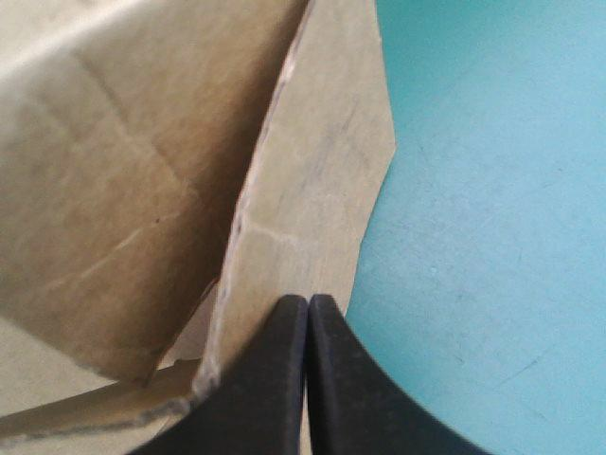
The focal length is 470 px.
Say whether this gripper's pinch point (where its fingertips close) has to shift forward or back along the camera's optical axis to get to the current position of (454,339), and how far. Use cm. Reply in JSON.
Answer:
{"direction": "forward", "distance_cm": 13.1}

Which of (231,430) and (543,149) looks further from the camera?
(543,149)

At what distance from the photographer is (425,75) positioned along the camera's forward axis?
289 millimetres

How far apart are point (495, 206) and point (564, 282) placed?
0.175 feet

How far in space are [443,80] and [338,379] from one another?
24.6 centimetres

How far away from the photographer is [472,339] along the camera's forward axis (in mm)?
252

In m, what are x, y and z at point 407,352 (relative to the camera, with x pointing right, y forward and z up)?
(0.057, 0.255, -0.079)

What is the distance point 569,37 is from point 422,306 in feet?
0.601

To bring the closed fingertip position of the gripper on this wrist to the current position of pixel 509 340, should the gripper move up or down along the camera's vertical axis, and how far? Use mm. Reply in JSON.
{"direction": "down", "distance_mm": 40}

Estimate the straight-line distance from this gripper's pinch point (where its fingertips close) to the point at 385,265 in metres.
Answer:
0.152

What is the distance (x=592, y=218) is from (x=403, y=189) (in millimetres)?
102

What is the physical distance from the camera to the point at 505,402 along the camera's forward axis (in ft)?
0.799

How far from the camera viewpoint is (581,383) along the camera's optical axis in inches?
9.49

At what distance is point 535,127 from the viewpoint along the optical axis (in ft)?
0.899

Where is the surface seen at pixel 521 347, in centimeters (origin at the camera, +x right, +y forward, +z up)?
(11.6, 24.9, -7.5)

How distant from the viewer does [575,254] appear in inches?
10.09

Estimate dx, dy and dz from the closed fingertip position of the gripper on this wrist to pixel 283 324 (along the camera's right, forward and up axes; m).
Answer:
(-0.005, -0.022, 0.007)

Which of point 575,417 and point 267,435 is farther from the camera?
point 575,417

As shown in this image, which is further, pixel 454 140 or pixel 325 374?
pixel 454 140

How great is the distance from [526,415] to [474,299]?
0.062 m

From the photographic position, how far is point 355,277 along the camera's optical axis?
0.878 ft

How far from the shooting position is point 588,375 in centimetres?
24.2

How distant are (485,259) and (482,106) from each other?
9.1cm

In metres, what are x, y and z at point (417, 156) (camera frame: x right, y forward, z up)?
(0.068, 0.279, 0.029)

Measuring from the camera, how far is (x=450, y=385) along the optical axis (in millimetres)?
248
